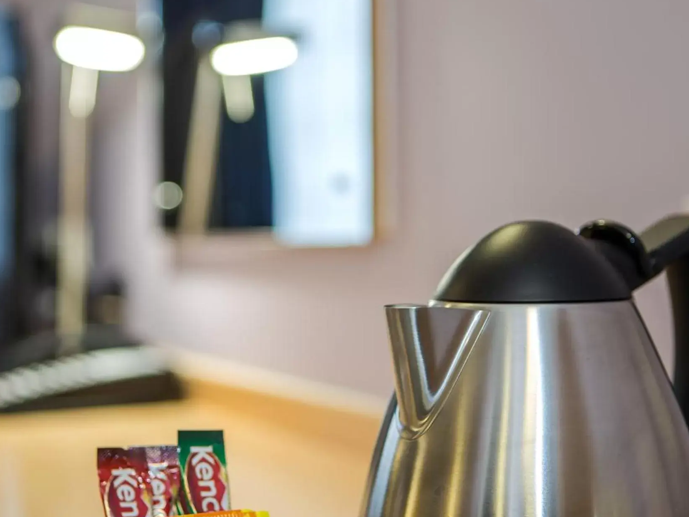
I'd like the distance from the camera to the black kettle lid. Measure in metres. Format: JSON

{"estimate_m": 0.69}

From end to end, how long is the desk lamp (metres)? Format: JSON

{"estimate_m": 0.44}

